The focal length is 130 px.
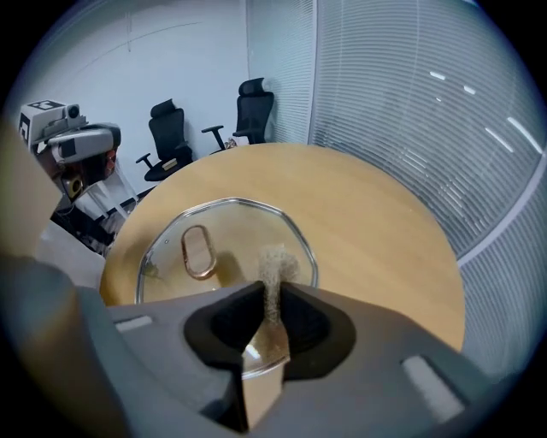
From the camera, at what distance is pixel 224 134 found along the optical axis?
156.0 centimetres

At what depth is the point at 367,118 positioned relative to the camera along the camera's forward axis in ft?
1.480

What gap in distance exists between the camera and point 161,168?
1121mm

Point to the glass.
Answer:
(230,230)

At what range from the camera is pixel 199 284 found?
0.168m

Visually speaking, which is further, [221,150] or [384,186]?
[221,150]

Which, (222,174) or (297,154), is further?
(297,154)

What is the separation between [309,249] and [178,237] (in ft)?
0.822

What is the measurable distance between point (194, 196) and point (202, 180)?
3.04 inches

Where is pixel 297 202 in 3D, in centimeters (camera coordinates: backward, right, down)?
(-30.0, 5.6, -3.7)

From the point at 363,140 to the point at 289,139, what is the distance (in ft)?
2.328

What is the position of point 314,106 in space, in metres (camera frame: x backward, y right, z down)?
(-0.673, 0.269, -0.733)

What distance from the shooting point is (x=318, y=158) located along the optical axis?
19.39 inches

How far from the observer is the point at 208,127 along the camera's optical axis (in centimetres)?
141.1

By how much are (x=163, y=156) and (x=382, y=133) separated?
2.107m

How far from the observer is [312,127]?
2.566 feet

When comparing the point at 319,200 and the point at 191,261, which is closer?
the point at 191,261

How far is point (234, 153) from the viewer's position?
0.508 m
